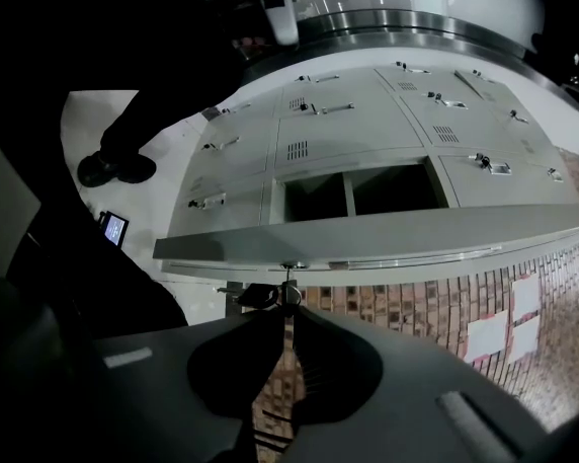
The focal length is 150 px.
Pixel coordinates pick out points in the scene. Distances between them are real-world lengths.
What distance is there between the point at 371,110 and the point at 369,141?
15.3cm

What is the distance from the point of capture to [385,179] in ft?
1.33

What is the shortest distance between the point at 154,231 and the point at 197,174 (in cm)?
31.0

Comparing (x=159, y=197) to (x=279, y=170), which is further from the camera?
(x=159, y=197)

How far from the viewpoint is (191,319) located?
613 millimetres

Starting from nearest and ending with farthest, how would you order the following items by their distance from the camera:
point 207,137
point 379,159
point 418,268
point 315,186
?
point 418,268 < point 379,159 < point 315,186 < point 207,137

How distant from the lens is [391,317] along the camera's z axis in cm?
51.7

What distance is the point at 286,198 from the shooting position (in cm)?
50.4

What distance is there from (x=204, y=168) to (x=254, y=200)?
36.1 cm

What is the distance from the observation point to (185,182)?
633 mm

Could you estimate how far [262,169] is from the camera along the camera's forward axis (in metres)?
0.46

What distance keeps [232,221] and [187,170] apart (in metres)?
0.49

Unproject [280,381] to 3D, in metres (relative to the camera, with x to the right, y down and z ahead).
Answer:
(-0.051, 0.803, 0.612)

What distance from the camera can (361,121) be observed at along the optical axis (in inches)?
15.27

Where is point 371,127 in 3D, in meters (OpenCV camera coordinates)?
(0.239, -0.309, 0.369)

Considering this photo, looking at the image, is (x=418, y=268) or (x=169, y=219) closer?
(x=418, y=268)

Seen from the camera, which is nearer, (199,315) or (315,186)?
(315,186)

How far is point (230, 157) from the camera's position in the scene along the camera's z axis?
1.790 ft

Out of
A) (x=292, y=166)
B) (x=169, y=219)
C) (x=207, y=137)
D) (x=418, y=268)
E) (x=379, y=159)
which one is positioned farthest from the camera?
(x=207, y=137)

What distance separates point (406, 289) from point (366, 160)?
1.810ft

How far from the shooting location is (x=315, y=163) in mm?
398

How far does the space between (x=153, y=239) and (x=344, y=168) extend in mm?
760

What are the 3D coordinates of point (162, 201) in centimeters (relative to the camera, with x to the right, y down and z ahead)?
(-57.1, -14.2, 57.2)
